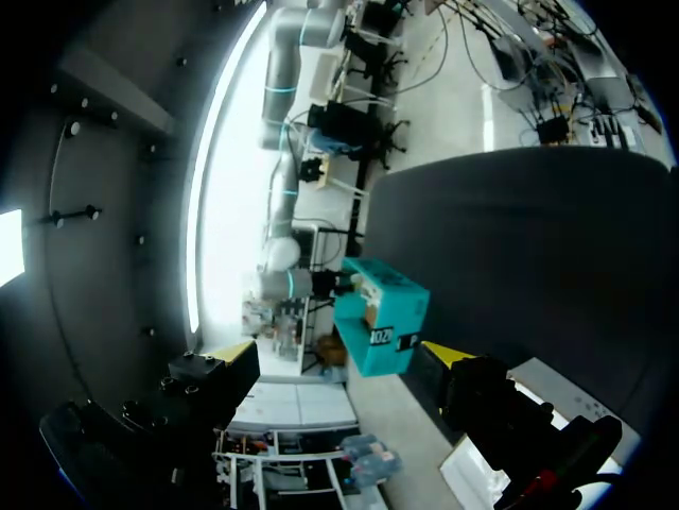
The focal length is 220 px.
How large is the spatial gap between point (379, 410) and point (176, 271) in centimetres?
335.5

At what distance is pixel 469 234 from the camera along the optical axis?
0.470 meters

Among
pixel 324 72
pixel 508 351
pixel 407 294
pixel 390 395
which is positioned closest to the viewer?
pixel 508 351

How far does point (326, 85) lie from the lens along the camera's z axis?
2859 millimetres

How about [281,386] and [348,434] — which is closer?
[348,434]

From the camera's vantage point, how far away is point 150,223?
2.369m

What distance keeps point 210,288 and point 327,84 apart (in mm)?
3862

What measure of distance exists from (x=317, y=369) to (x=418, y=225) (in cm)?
346.4

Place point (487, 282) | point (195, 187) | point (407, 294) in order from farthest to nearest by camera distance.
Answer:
point (195, 187)
point (407, 294)
point (487, 282)

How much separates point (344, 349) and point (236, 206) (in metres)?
2.734

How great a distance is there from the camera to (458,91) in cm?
129.9

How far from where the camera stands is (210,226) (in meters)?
2.934

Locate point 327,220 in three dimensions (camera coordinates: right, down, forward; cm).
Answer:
(-20.9, -62.4, 336.4)

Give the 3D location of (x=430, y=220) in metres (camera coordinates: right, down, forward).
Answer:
(0.267, -0.123, 0.626)

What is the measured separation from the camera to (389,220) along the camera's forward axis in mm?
885

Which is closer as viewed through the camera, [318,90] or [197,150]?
[197,150]

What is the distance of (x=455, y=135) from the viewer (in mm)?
1419

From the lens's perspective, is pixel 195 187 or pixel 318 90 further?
pixel 318 90

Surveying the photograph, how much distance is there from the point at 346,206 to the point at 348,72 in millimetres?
2103

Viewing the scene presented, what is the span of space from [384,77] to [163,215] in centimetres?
388.5

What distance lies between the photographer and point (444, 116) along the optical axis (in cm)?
153.5

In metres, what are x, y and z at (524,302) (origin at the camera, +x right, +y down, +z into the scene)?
(0.339, 0.075, 0.307)

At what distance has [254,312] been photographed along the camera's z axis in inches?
134.96
